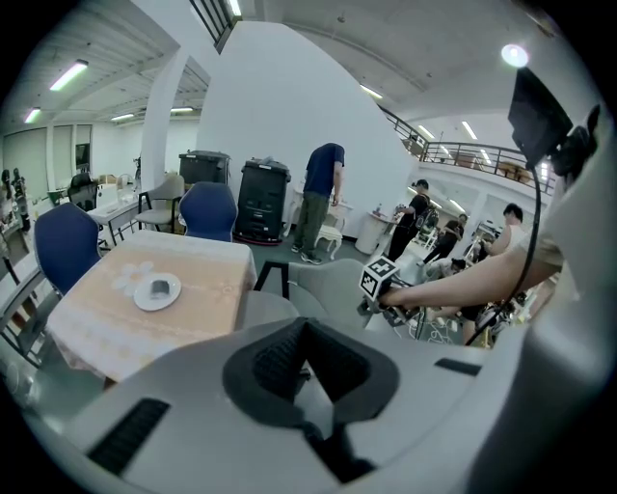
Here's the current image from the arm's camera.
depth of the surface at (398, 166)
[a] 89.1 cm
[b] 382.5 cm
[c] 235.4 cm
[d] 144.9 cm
[c] 235.4 cm
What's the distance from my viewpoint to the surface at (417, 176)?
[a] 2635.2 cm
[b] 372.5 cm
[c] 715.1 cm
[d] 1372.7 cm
[b] 372.5 cm
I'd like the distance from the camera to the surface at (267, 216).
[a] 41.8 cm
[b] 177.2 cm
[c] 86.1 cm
[b] 177.2 cm
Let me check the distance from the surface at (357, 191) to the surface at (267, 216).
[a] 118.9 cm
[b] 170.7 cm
[b] 170.7 cm
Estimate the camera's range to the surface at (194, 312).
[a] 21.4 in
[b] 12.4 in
[b] 12.4 in
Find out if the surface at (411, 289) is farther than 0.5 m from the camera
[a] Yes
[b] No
[b] No
